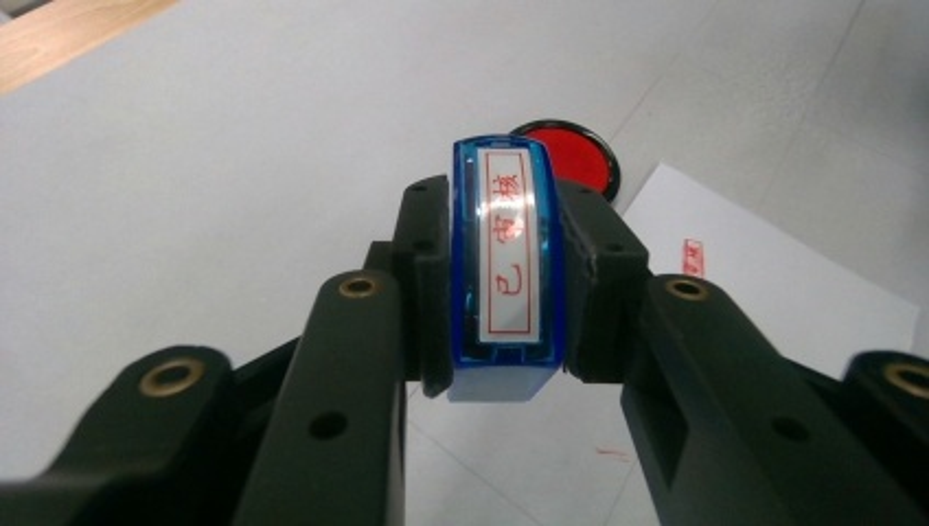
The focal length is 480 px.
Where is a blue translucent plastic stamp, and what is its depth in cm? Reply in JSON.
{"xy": [507, 275], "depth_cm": 9.7}
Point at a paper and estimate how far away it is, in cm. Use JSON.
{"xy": [827, 316], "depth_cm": 23.6}
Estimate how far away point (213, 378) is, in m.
0.061
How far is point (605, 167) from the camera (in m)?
0.261
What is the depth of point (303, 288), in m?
0.228
